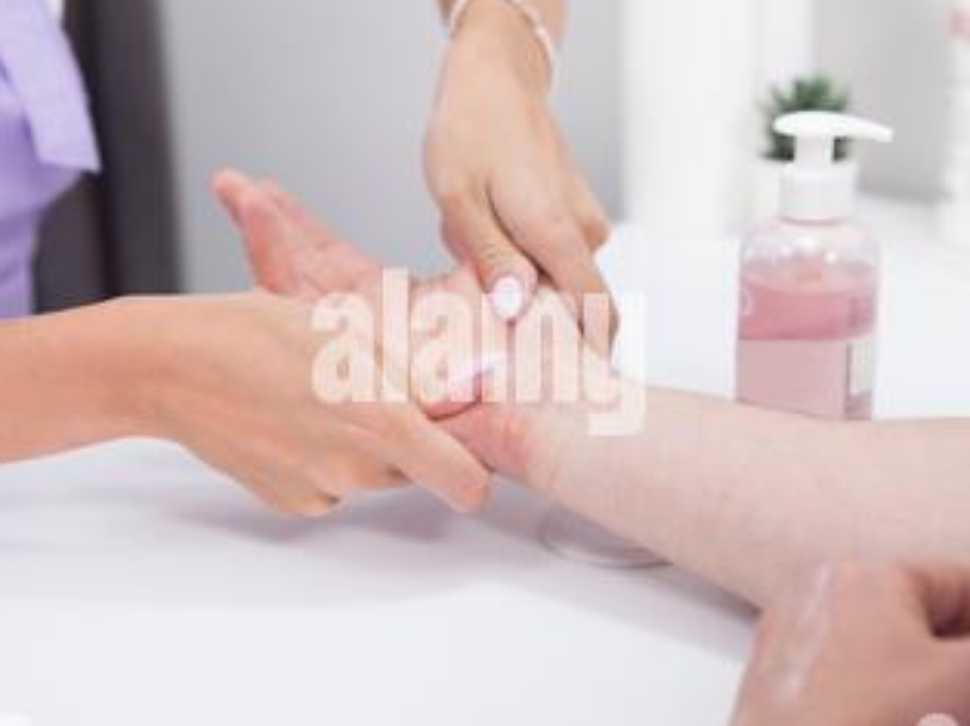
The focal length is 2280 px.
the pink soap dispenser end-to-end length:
0.148 metres
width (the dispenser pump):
0.053 metres
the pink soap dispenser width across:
0.067 metres
